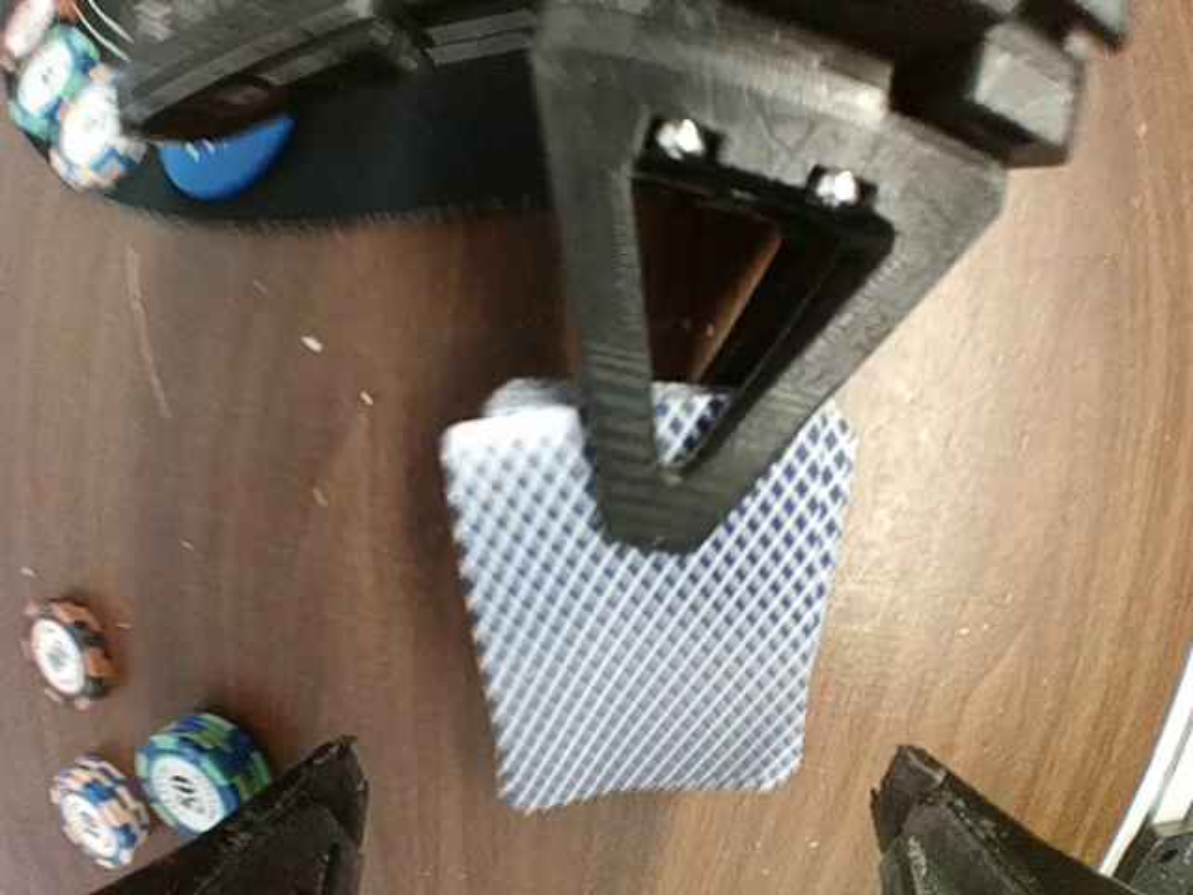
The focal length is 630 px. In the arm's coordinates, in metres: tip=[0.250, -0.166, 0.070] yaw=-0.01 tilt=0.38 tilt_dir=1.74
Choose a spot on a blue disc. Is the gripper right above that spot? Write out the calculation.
Blue disc: pixel (213, 172)
Spot straight below the gripper: (627, 736)
Gap right in the image ≈ -0.116 m
Gap up in the image ≈ 0.131 m
Image right, in the arm's axes = (cos(yaw), sin(yaw)) = (cos(-0.01), sin(-0.01)) = (1.000, -0.010)
Image up, in the arm's axes = (-sin(yaw), cos(yaw)) = (0.010, 1.000)
Move = gap right * image right + gap up * image up = -0.116 * (1.000, -0.010) + 0.131 * (0.010, 1.000) = (-0.115, 0.132) m
New position = tip + move = (0.250, -0.166) + (-0.115, 0.132) = (0.135, -0.034) m
Distance to move = sqrt((-0.115)^2 + 0.132^2) = 0.175 m
Lined up (within 0.02 m)? 0.175 >= 0.02, so no
